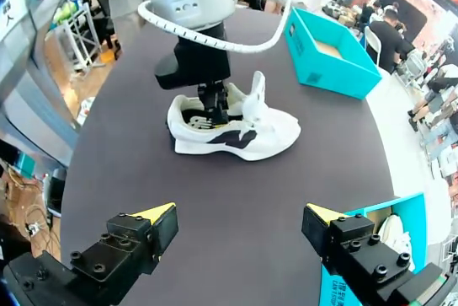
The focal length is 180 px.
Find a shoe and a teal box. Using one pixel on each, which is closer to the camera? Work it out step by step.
Shoe: pixel (256, 135), depth ≈ 35.1 cm
Teal box: pixel (351, 74), depth ≈ 46.8 cm
Compare the depths: 35.1 < 46.8
Answer: shoe
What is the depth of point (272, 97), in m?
0.49
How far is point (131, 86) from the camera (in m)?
0.43
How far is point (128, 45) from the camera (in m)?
0.52
